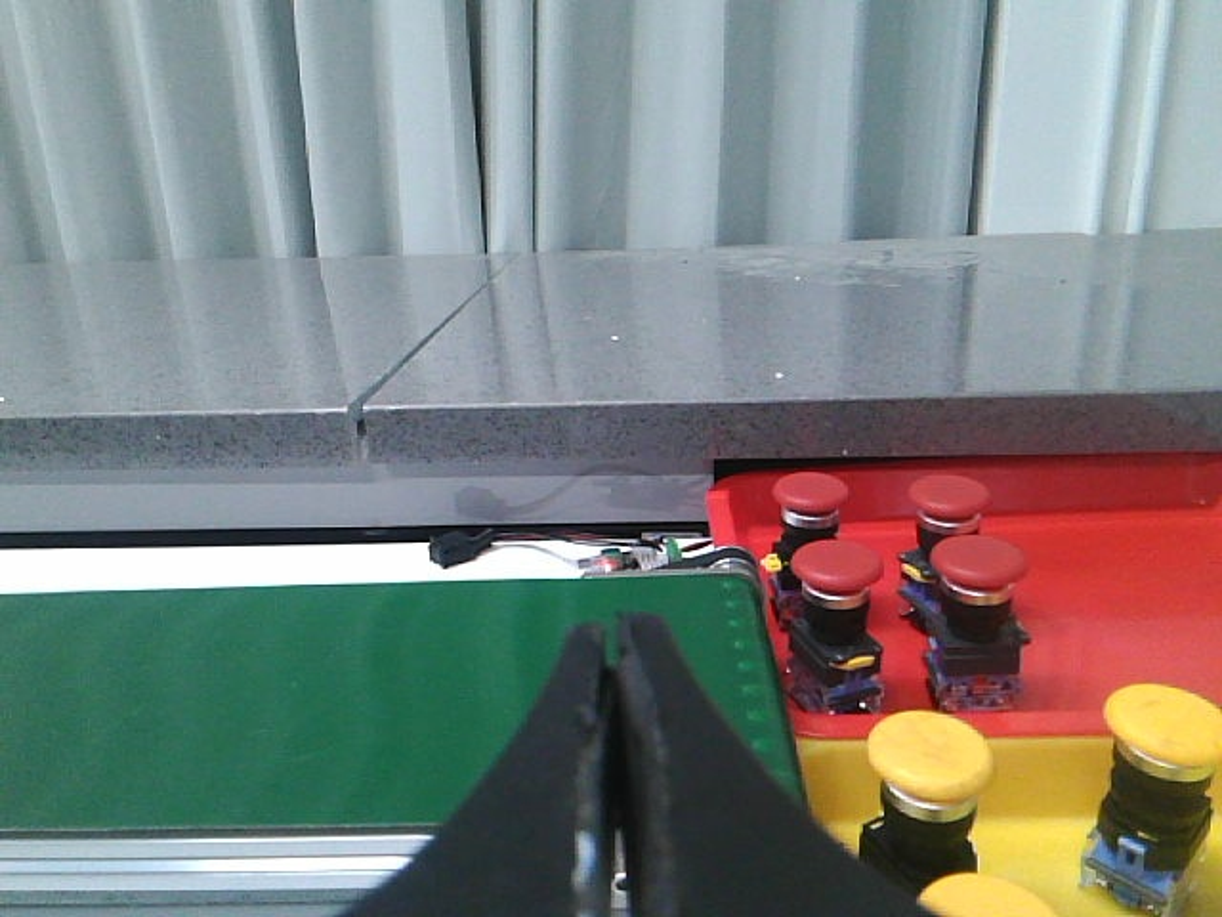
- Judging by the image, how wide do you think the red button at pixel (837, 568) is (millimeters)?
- My estimate is 37 mm.
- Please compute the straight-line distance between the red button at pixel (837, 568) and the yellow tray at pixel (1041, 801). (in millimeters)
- Roughly 114 mm in a straight line.
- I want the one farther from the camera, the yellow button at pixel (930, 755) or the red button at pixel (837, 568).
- The red button lies farther out.
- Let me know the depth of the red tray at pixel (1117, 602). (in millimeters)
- I'd say 495 mm.
